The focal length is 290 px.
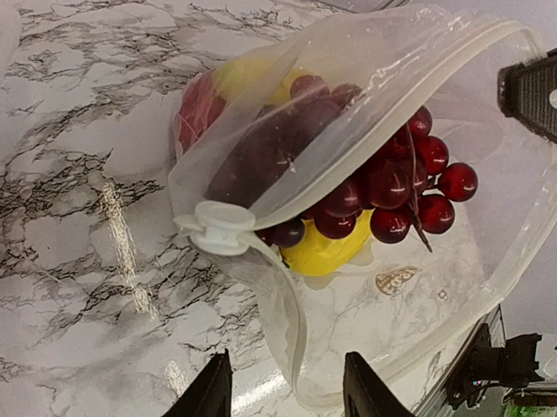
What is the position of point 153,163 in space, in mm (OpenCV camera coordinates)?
(-114, -45, 239)

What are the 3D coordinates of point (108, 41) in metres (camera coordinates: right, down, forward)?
(-0.187, -0.185, 0.237)

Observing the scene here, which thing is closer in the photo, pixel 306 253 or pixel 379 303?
pixel 306 253

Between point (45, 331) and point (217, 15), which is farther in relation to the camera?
point (217, 15)

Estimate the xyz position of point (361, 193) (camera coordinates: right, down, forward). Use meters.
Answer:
(0.033, -0.009, 0.122)

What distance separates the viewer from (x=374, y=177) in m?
0.114

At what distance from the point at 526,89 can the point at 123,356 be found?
0.279 meters

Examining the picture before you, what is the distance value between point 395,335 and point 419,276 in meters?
0.103

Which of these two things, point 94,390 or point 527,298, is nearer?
point 94,390

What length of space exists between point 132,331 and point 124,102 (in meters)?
0.202

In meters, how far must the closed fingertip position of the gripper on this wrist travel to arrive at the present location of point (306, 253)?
0.086

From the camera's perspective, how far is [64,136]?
0.199 m

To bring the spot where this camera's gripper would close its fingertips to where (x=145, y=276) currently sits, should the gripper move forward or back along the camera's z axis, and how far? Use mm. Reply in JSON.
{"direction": "forward", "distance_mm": 119}

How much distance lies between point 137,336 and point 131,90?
222mm

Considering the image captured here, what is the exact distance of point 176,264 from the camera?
0.228m

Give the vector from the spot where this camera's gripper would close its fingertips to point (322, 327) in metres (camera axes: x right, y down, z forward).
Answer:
(0.039, 0.063, 0.191)

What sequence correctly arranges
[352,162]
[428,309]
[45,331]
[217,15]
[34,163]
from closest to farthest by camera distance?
[352,162], [45,331], [34,163], [217,15], [428,309]

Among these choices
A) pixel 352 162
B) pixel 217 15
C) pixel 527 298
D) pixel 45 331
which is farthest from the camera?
pixel 527 298

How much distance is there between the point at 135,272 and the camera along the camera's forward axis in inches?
8.22

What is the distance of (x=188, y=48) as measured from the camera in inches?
11.33

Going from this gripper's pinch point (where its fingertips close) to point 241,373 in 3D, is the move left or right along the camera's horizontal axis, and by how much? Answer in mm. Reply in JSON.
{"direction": "left", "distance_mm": 38}

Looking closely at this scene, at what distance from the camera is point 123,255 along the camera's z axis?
207 millimetres

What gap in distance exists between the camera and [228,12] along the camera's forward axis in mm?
337

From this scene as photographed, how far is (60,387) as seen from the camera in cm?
15.0

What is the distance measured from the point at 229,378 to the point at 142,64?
29.7 cm

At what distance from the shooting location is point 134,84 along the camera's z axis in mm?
244

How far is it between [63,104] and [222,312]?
23.8 centimetres
